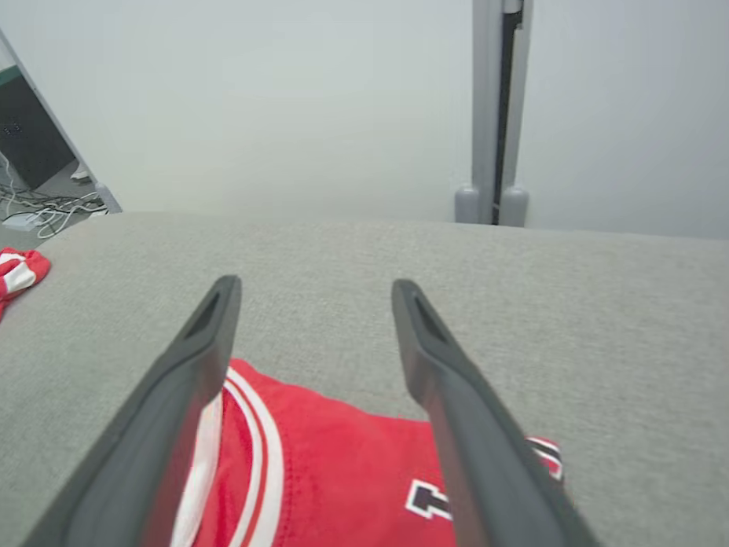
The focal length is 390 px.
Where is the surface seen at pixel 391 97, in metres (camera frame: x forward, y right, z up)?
(0.581, 0.040, 0.267)

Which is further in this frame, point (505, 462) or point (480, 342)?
point (480, 342)

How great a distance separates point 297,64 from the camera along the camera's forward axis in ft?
1.930

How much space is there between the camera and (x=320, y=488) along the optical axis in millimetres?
175

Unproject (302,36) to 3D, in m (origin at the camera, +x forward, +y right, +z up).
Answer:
(0.558, -0.092, 0.357)

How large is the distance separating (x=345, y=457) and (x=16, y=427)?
0.283 metres

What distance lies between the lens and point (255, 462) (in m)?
0.185

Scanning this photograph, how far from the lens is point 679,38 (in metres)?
0.437

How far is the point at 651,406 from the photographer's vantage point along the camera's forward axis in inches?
8.82

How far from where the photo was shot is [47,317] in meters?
0.369

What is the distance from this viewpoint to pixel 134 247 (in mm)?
455

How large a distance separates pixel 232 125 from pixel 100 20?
0.307 m

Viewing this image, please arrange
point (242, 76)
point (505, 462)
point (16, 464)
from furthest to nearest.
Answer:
1. point (242, 76)
2. point (16, 464)
3. point (505, 462)

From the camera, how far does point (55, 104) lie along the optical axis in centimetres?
82.7

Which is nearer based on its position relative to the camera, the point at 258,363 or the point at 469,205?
the point at 258,363

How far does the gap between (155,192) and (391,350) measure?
0.895m

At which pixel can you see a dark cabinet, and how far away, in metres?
(20,137), 1.619 metres

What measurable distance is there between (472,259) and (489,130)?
12.43 inches
